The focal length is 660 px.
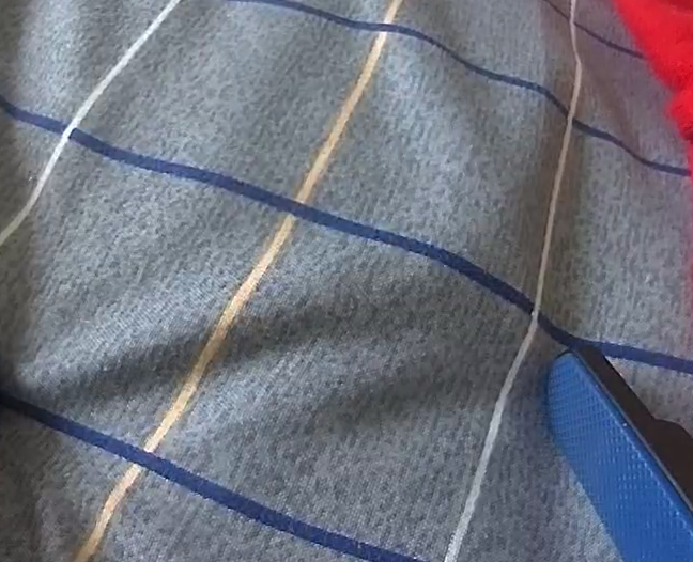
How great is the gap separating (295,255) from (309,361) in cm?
1.9

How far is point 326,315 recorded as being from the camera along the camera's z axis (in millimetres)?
102

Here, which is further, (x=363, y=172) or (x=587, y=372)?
(x=363, y=172)

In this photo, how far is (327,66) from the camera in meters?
0.13

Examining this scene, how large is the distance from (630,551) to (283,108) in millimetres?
99

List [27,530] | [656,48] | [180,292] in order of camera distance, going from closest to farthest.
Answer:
[27,530], [180,292], [656,48]

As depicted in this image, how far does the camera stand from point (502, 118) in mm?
130

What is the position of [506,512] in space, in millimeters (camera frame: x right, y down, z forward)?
(24, 34, 90)

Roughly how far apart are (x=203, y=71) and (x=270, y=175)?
0.101ft

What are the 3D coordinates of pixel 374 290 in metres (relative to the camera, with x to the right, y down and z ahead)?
(0.005, 0.001, 0.105)

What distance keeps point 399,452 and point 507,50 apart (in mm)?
99

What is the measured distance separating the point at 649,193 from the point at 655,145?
0.02 metres

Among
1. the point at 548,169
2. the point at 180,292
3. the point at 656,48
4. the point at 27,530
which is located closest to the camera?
the point at 27,530

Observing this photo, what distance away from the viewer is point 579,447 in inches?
3.68

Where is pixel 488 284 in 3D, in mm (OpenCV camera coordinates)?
(24, 1, 109)

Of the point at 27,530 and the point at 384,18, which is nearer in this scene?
the point at 27,530

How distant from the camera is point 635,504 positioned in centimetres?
7.9

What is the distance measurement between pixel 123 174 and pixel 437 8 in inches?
3.44

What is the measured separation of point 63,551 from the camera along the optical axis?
0.07 meters

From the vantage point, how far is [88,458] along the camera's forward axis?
82 millimetres

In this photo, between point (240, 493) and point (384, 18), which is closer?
point (240, 493)

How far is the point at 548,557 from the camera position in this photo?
8.8cm

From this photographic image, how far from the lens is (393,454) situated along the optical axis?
0.09 m
